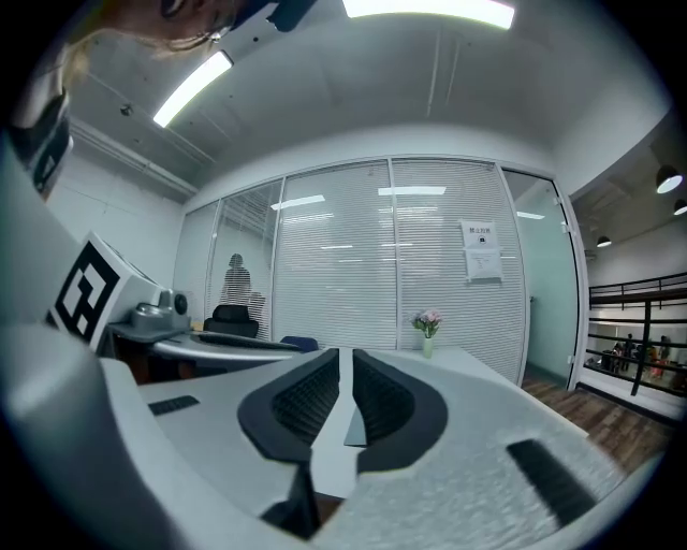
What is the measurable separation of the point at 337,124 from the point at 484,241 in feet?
6.55

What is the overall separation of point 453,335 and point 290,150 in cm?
247.2

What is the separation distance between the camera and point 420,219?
119.3 centimetres

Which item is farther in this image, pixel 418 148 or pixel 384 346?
pixel 418 148

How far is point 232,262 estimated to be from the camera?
62.11 inches

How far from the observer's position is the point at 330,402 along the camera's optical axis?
0.296ft

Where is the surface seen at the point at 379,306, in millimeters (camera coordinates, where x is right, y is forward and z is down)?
(246, 1172, 266)

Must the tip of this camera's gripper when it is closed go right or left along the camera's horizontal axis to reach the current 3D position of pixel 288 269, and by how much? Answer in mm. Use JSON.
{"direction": "left", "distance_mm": 509}

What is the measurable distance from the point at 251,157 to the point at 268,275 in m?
1.76

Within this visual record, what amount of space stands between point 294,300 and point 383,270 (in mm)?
778

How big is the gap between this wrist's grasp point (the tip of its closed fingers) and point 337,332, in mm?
1188

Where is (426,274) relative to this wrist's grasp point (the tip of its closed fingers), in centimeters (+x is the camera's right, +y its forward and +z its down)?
(60.2, 101.9, -2.7)

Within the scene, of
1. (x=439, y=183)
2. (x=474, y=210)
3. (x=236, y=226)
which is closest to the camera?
(x=474, y=210)

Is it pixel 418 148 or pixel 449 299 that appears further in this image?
pixel 418 148

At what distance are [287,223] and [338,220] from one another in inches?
20.22

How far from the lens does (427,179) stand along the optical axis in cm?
122.0

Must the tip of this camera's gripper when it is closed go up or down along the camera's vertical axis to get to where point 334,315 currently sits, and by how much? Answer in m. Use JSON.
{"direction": "down", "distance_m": 0.294}

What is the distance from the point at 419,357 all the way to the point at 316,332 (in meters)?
0.79

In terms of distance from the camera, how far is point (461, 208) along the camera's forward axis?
1120 millimetres

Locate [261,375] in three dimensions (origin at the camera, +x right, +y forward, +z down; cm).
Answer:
(-4.2, 6.7, 5.2)

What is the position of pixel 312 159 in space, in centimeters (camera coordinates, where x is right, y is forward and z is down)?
(-35.7, 150.7, -118.8)

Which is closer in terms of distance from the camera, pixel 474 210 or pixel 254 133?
pixel 474 210

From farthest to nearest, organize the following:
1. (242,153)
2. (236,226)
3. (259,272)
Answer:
(242,153)
(236,226)
(259,272)

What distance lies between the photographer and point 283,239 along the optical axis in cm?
144.5

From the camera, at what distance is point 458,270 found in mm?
1069

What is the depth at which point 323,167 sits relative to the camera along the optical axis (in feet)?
4.72

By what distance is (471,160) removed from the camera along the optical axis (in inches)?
44.14
